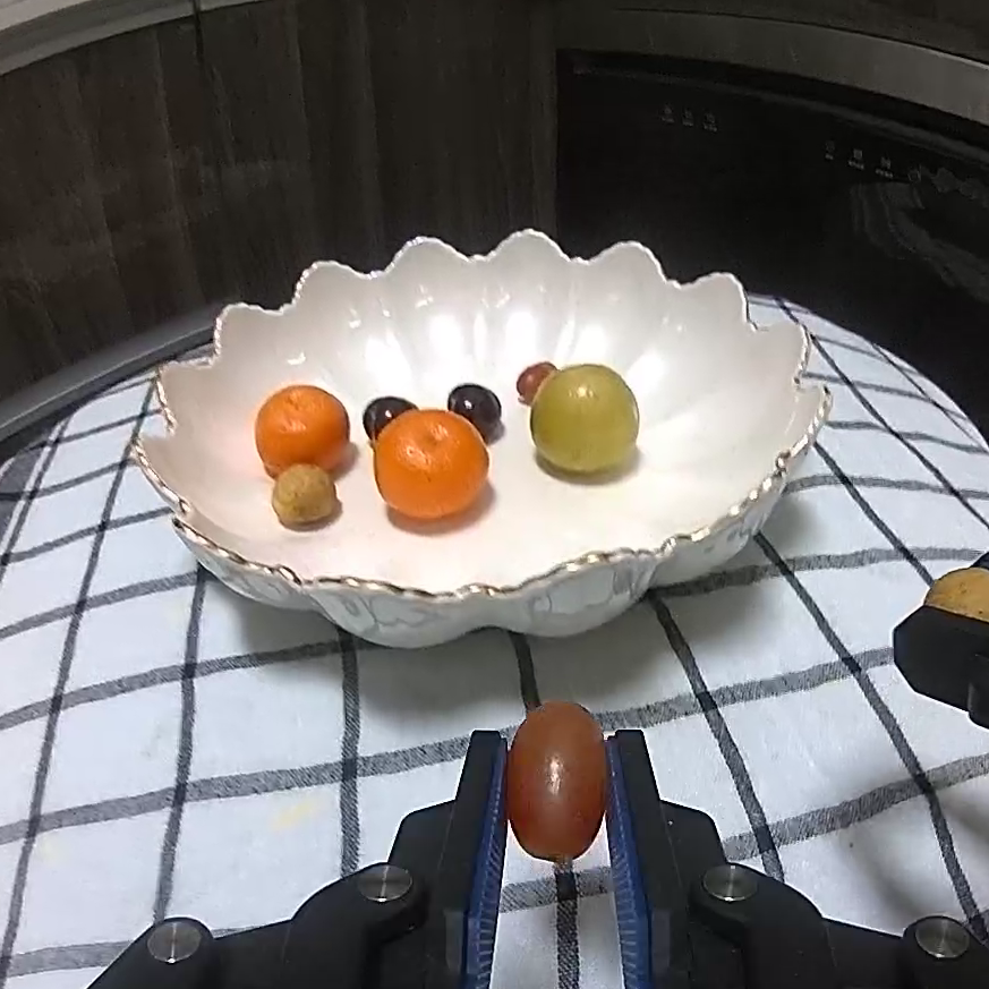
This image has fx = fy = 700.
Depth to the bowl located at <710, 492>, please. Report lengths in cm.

28.9 cm or so.

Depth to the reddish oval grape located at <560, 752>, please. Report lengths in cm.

11.4 cm or so.

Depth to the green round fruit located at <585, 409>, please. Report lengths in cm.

28.6 cm or so.

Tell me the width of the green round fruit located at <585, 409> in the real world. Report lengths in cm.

4.7 cm wide.

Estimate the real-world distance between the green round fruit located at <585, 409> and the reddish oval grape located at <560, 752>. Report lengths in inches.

Around 7.8 in.

